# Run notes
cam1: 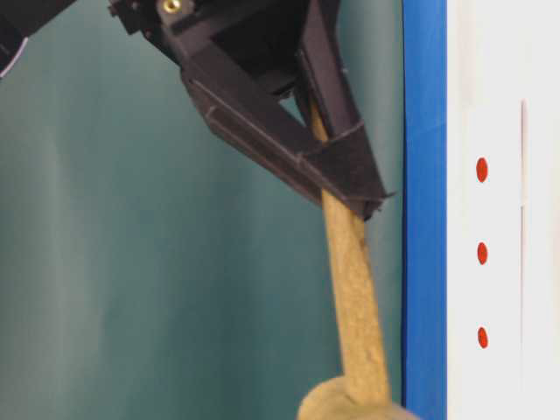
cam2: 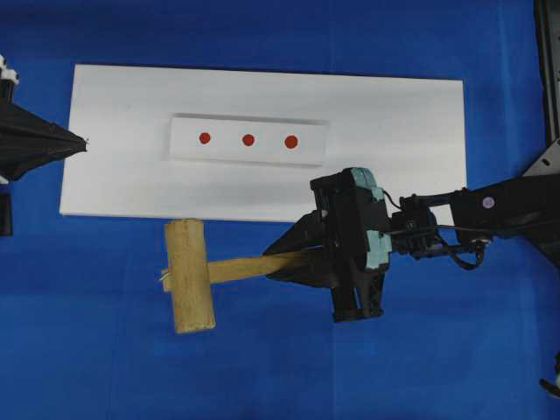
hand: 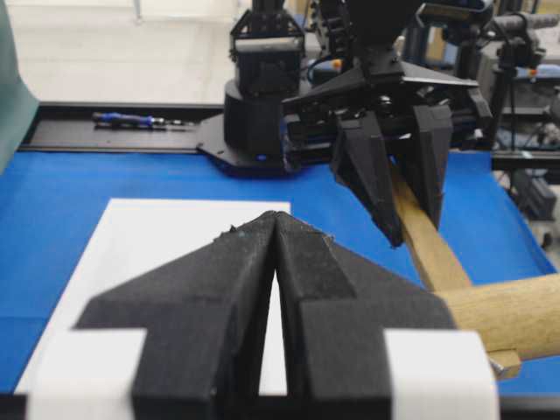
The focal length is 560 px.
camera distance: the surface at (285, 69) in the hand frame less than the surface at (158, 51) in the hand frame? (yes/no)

Yes.

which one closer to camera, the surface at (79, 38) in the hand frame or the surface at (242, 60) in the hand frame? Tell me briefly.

The surface at (242, 60) in the hand frame.

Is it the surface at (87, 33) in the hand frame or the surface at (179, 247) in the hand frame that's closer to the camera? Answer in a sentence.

The surface at (179, 247) in the hand frame is nearer the lens.

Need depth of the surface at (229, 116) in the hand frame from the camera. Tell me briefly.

Close to 77.2 cm.

